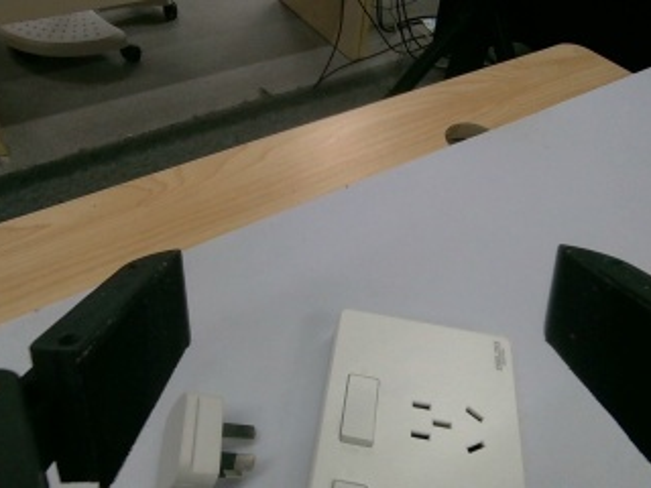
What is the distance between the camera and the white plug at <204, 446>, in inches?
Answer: It's 6.6in away.
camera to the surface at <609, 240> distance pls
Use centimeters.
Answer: Approximately 29.6cm.
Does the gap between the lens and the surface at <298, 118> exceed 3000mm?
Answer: no
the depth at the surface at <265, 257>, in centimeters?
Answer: Roughly 26.8cm.
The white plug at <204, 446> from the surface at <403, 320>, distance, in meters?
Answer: Best guess: 0.107m.
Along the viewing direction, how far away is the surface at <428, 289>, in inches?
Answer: The depth is 10.3in.
